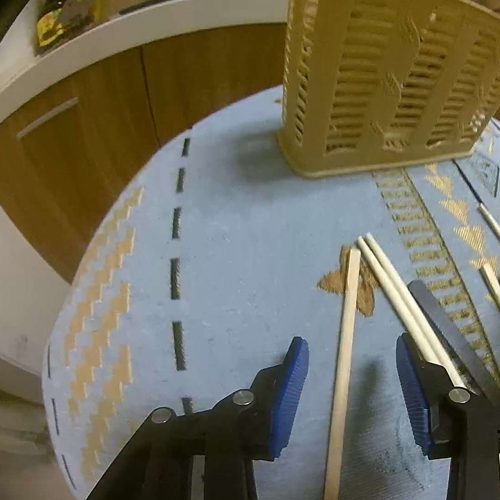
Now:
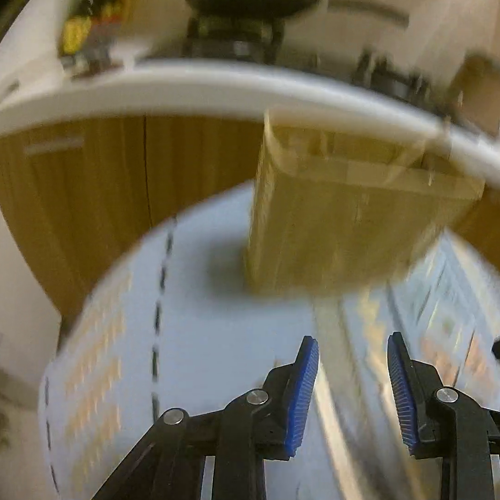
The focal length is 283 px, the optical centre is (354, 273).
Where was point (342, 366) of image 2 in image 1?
[428, 245]
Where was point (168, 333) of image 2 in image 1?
[191, 238]
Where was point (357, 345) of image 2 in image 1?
[439, 221]
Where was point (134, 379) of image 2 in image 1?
[148, 307]
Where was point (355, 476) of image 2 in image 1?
hidden
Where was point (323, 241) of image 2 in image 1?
[383, 82]
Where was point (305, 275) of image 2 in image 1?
[363, 137]
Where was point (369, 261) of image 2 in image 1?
[436, 118]
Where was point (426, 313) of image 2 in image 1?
out of view
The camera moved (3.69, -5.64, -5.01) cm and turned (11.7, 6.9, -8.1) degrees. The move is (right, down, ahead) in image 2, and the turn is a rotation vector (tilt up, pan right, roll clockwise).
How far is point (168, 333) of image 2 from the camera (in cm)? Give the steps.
In image 1: (191, 238)
Lens distortion: too large to triangulate
Depth by eye ≈ 19.3 cm
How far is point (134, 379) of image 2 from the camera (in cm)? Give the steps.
In image 1: (148, 307)
Lens distortion: too large to triangulate
Depth by eye ≈ 15.8 cm
